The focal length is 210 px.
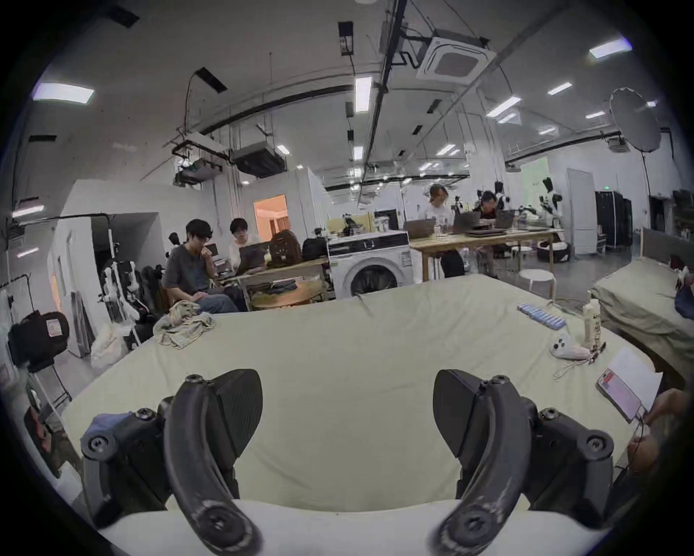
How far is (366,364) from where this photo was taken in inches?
20.21

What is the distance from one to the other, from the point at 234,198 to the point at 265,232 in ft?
4.835

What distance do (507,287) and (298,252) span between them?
1372mm

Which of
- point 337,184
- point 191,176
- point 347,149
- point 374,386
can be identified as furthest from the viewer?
point 337,184

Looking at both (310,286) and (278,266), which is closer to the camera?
(278,266)

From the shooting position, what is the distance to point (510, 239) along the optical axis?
1.319 metres

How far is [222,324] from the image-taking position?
3.071ft

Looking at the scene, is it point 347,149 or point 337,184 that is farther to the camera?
point 337,184

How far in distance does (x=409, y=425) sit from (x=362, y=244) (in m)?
1.211

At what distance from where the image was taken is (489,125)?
3.873 m

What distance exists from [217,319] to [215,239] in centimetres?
524.9

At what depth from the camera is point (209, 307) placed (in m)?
1.407

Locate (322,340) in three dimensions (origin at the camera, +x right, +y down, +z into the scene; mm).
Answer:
(-83, 211, 679)

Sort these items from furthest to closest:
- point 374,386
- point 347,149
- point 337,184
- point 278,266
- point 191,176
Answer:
1. point 337,184
2. point 347,149
3. point 191,176
4. point 278,266
5. point 374,386

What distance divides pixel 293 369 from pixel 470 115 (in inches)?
279.81

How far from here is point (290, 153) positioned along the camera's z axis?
5275mm

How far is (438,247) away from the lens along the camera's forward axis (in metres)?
1.380

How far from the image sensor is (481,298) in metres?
0.754

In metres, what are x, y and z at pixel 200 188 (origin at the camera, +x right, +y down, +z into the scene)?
(-4.268, -2.611, 4.639)

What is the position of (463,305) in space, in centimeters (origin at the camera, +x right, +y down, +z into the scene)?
(46.3, 10.7, 73.2)

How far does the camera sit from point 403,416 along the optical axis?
328mm

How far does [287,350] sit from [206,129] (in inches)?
210.73

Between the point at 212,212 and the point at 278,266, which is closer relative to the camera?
the point at 278,266
